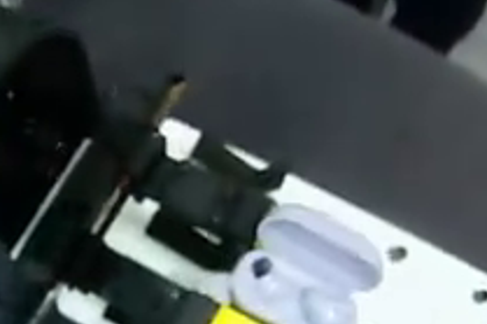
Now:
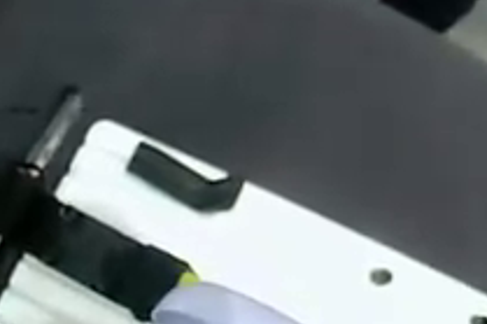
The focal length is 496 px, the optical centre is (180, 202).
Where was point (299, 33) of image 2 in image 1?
[327, 52]
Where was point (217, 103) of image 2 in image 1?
[261, 108]
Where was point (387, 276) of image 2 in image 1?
[403, 252]
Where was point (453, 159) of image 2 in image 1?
[456, 159]
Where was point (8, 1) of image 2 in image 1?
[75, 13]
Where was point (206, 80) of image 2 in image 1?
[250, 88]
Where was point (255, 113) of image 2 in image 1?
[292, 116]
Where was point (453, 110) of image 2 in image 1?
[456, 119]
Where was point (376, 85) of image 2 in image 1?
[391, 96]
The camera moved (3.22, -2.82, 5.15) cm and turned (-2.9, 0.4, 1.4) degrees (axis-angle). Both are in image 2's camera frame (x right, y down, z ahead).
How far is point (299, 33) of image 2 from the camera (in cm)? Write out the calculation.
Same point in image 1: (327, 52)
Lens distortion: too large to triangulate
Estimated depth ≈ 32.1 cm
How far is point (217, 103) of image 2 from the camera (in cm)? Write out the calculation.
Same point in image 1: (261, 108)
Lens distortion: small
Corrected for the turn = (261, 108) rotated by (2.9, -0.4, -1.4) degrees = (256, 80)
Shift in x = 256 - 217 = 39 px
Pixels from centre = 256 - 180 = 76 px
Depth = (focal length × move right - pixels from centre × move ahead) / shift = (496 × 3.22 - 76 × 5.15) / 39 = (1597.12 - 391.4) / 39 = 1205.72 / 39 = 30.9 cm
